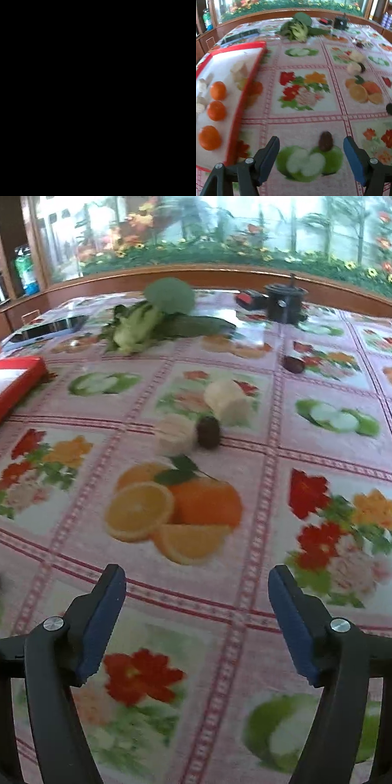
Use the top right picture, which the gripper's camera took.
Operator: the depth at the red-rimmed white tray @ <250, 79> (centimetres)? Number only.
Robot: 18.2
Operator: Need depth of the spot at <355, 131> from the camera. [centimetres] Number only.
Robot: 14.3
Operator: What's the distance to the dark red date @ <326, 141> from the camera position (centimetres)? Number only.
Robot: 12.8
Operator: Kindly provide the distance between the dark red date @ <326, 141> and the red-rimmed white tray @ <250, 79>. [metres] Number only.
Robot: 0.151
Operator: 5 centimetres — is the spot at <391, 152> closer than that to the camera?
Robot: No.
